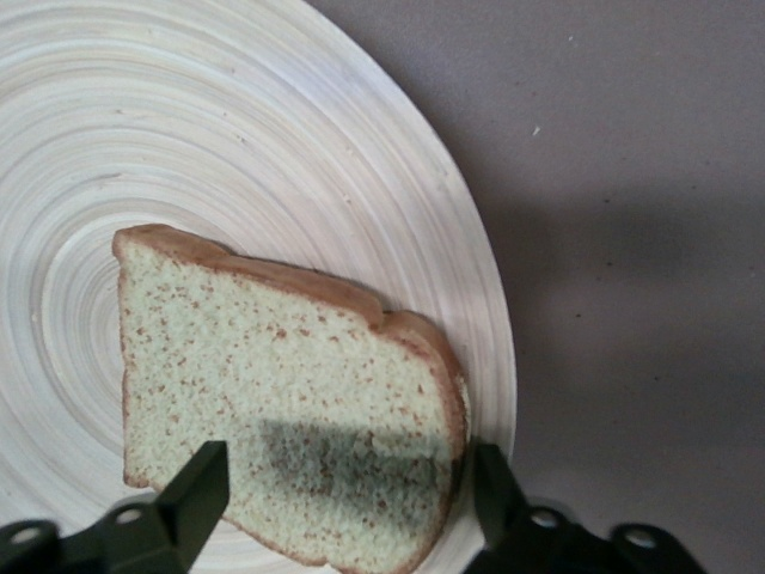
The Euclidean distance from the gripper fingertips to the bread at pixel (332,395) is 2.9 centimeters.
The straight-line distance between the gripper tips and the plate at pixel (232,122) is 12.4 centimeters.
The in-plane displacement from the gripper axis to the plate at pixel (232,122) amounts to 4.1 centimeters to the left and 11.6 centimeters up.
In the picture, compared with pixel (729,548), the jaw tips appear higher.
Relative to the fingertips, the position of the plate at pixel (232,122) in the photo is higher.
